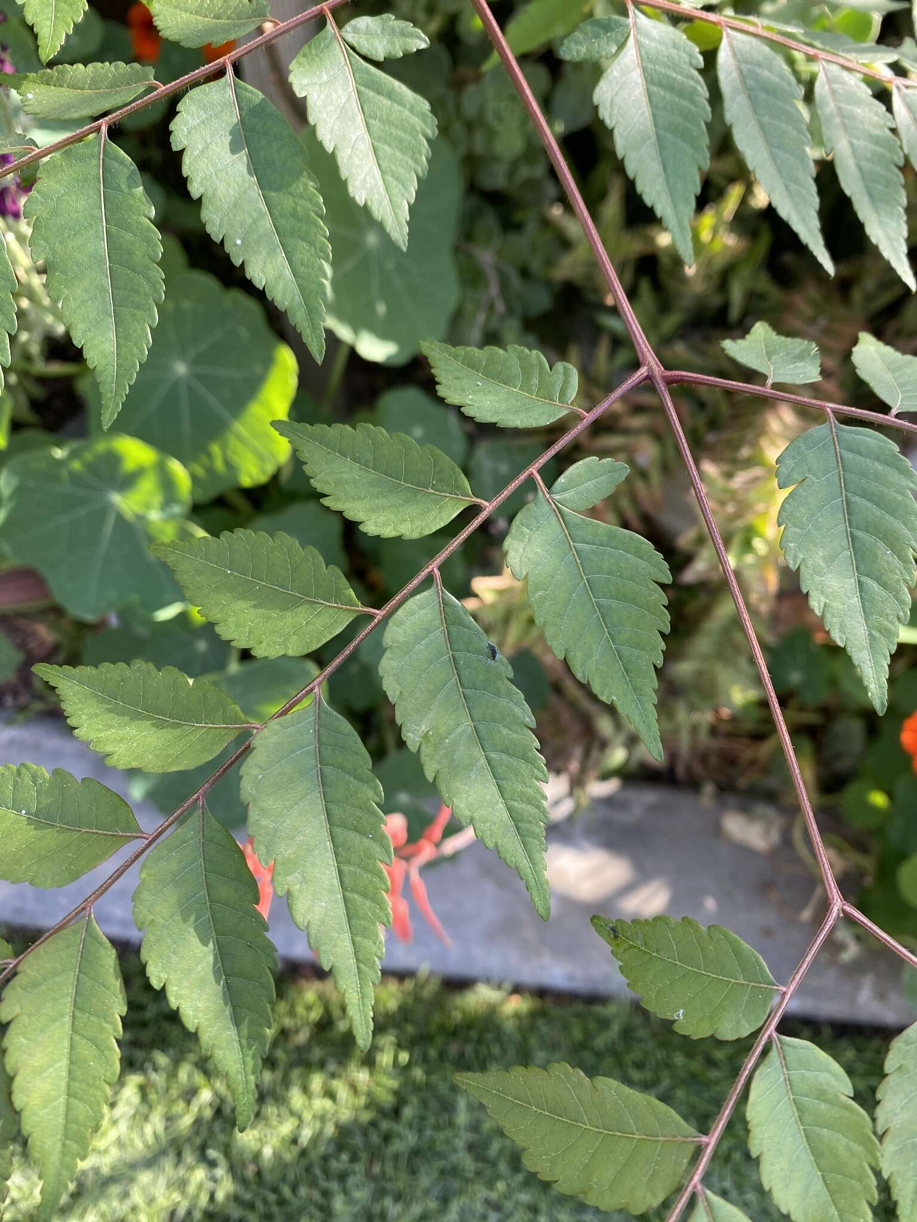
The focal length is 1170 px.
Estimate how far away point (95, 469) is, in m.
0.405
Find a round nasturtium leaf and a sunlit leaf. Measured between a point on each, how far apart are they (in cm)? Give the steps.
Round nasturtium leaf: at (214, 386), depth ≈ 42.5 cm
Sunlit leaf: at (144, 713), depth ≈ 21.3 cm
Offset across the image ≈ 10.5 cm
Depth offset = 42.5 − 21.3 = 21.2 cm
Total distance = √(offset across the image² + depth offset²) = √(10.5² + 21.2²) = 23.7 cm
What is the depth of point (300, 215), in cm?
21.4
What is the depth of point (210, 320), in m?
0.419
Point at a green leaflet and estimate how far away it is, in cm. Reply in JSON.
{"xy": [325, 844], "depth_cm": 20.6}
